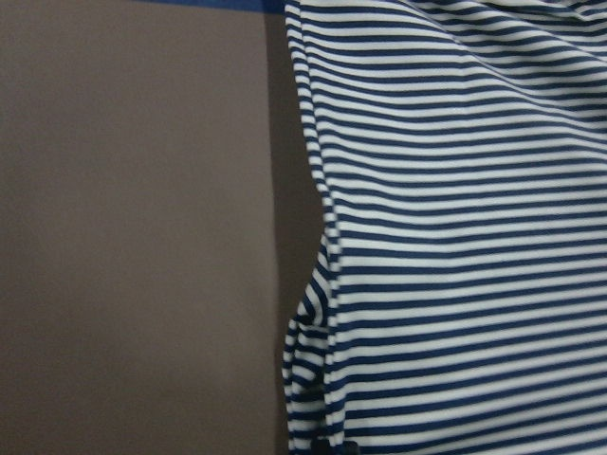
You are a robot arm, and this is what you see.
- Tell me how far into the scene the surface at (460, 16) sits, measured from the camera. In inches, please.
- It's about 10.1 inches away.
- Quick check: how far is the surface at (386, 130) from the surface at (579, 100) (inches)?
- Best guess: 4.6 inches.
- What's the distance from my viewpoint to the surface at (422, 401) (inches)?
- Approximately 7.5 inches.
- Determine the distance from the surface at (422, 401) to the surface at (460, 16). In inches, please.
- Estimated: 8.4 inches.
- Between the surface at (30, 376) and the surface at (579, 100), what's closest to the camera?
- The closer one is the surface at (30, 376).
- What is the true 3D distance from the surface at (30, 376) to the surface at (445, 37) (inches)?
- Around 10.3 inches, point to point.
